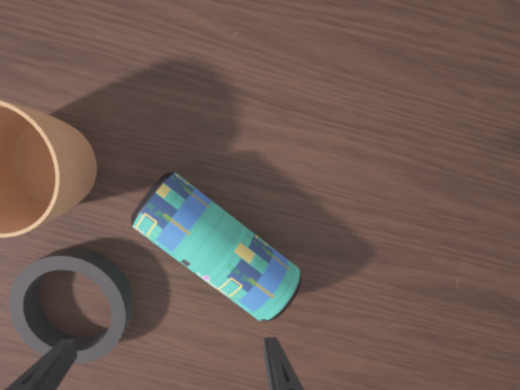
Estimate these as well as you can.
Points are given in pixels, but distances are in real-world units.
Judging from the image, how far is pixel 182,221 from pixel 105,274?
~9.1 cm
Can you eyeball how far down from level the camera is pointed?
~81°
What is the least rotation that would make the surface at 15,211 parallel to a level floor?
~84°
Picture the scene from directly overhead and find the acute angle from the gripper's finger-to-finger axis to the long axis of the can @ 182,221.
~39°
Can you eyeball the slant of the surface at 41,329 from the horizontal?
~90°
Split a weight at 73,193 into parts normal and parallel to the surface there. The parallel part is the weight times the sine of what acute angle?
~86°
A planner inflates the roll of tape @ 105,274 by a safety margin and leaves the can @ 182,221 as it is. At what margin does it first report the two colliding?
~4.9 cm
